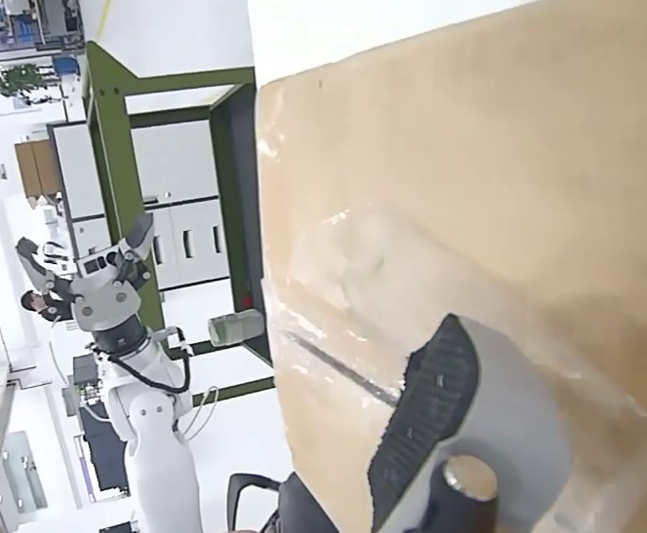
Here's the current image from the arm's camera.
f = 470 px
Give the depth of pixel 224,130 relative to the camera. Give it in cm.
I'd estimate 124.9cm.
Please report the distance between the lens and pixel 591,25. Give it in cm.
Maybe 10.3cm.
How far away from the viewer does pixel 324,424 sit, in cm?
Maybe 23.8cm.
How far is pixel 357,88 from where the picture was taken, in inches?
I'd estimate 6.6in.
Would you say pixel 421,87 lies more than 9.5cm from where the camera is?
Yes.
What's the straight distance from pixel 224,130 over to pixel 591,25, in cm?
Straight line: 123.0cm.
